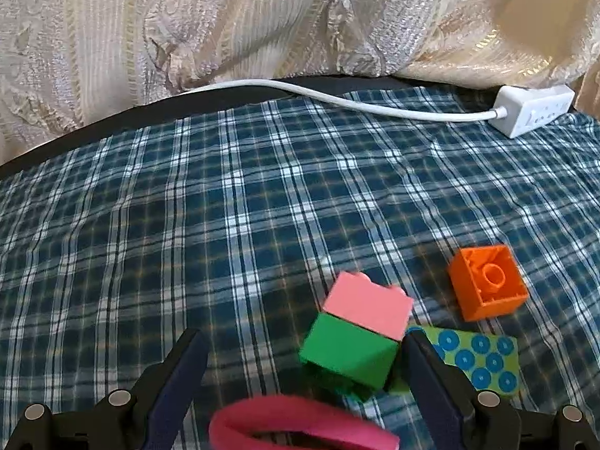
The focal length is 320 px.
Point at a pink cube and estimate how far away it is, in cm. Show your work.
Location: (380, 309)
Edge pixels: (332, 288), (408, 318)
Apparent span = sqrt((408 - 332)**2 + (318 - 288)**2) = 82 px
True span ~ 3.1 cm
Depth = focal length * true span / apparent span = 320 * 3.1 / 82 = 12.1 cm
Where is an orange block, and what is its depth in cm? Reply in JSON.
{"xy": [487, 281], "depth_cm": 13.2}
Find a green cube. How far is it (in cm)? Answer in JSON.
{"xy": [348, 351], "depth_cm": 10.6}
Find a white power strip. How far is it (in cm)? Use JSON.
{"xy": [530, 110], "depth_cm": 22.5}
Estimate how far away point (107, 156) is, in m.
0.226
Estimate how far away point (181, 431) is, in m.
0.113
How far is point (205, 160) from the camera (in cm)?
21.6
